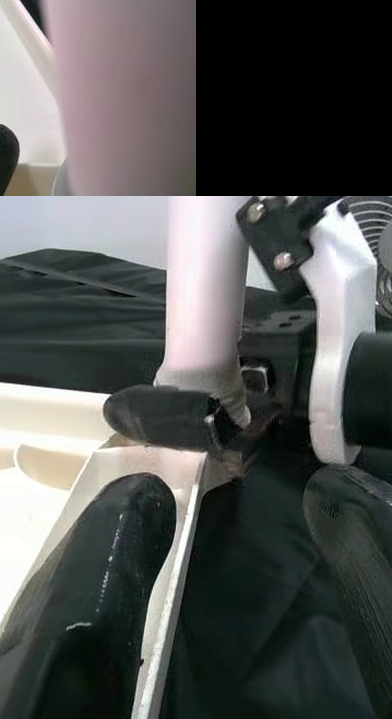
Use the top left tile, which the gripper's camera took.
More than 3 centimetres between the camera and the leg at (179, 62)?
yes
Find the depth of the spot at (138, 47). Round it. Spell it out.
six centimetres
From where this photo was taken, how far away is the spot at (3, 183)? Round it. Spell it out.
eight centimetres
How far does the leg at (179, 62) sit from the spot at (96, 36)? Round it. Spell it out.
two centimetres
Estimate the distance between the camera and the spot at (110, 2). Round it. Spell it out.
six centimetres
Compute the depth of the spot at (96, 36) in camera coordinates. Round it. Spell it out.
seven centimetres
How far back from the lens is the spot at (128, 130)? Round it. Spell it out.
seven centimetres
how far the spot at (183, 142) from the spot at (110, 2)
Round it. Spell it out.
three centimetres
